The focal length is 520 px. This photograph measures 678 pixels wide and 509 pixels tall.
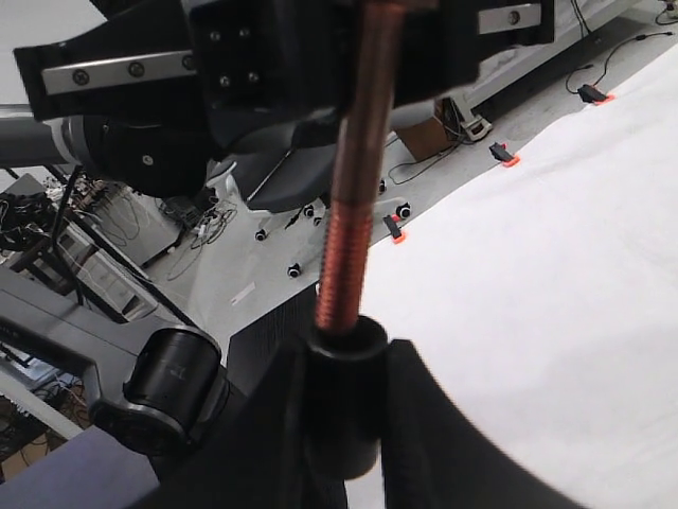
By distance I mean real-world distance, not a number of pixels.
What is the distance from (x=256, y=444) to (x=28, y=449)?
285.4 centimetres

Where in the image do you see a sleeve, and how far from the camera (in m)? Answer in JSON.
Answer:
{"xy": [341, 407], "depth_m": 0.106}

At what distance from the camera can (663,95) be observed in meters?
0.57

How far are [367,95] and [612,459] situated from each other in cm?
33.3

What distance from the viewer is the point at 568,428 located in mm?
359

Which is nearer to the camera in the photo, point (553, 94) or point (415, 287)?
point (415, 287)

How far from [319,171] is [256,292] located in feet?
2.70

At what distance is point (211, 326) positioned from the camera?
264.2 centimetres

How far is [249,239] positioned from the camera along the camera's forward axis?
10.716ft

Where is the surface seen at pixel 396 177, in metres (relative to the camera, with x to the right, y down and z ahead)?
(0.273, -0.283, 2.684)

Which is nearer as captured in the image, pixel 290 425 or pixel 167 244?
pixel 290 425

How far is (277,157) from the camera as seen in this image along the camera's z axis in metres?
2.54

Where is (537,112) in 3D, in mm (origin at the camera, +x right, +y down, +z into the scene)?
(864, -532, 2334)

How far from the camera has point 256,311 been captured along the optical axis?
2.46 metres

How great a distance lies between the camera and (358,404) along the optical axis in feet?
0.35

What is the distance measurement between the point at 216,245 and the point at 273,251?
2.761 feet

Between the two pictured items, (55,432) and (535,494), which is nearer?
(535,494)

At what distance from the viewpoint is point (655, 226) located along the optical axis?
1.456 ft
